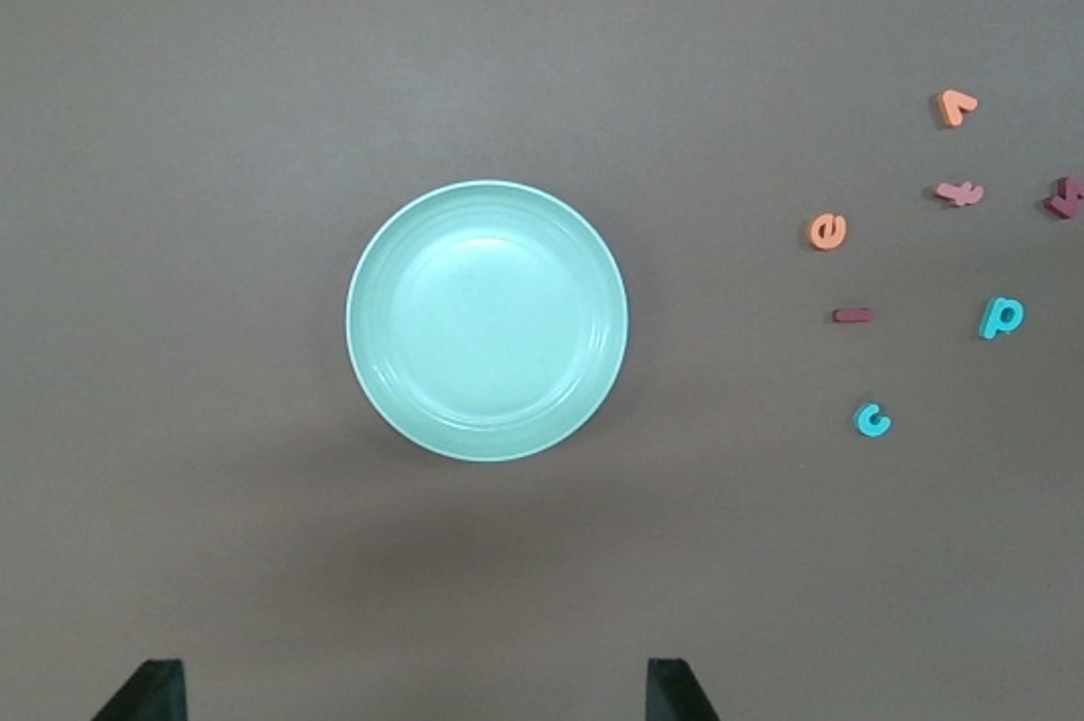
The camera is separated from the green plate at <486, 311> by 22 in.
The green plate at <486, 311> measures 8 in across.
